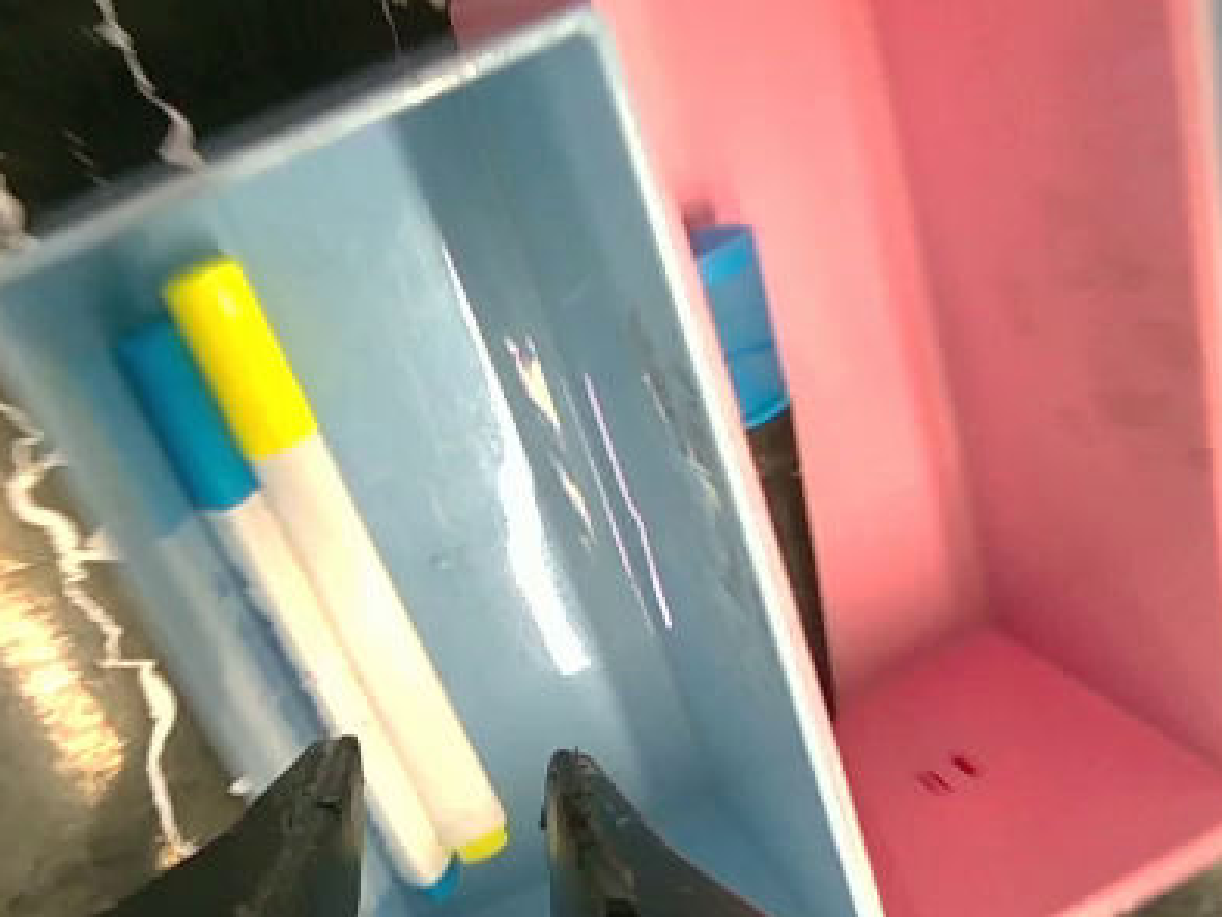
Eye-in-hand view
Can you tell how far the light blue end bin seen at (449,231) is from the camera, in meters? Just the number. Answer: 0.201
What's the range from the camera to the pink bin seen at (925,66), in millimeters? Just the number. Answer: 200
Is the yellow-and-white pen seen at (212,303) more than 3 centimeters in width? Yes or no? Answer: No.
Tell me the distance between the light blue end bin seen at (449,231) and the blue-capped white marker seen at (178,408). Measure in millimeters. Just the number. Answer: 54
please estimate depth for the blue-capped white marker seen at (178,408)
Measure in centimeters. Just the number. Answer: 19.1
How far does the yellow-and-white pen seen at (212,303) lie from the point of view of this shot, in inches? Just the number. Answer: 7.3
